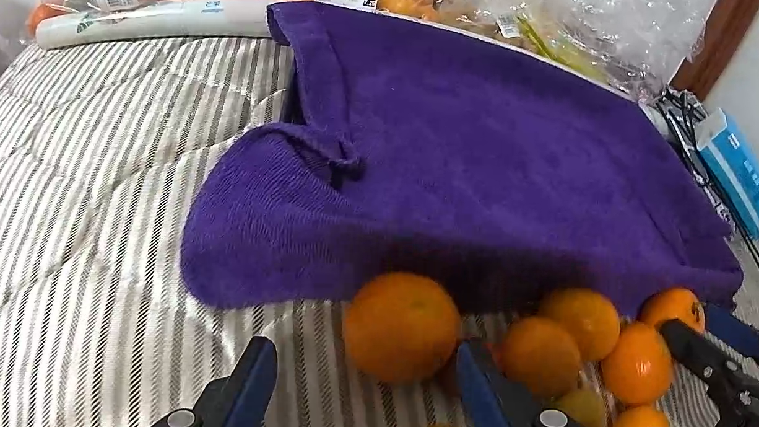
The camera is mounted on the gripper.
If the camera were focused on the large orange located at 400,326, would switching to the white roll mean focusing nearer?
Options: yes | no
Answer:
no
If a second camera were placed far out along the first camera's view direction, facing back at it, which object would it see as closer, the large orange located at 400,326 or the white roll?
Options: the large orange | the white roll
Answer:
the white roll
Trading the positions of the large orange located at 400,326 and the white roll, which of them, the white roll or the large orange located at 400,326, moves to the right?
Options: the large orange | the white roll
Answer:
the white roll
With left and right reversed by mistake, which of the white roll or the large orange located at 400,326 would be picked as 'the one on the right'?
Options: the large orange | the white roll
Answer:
the white roll
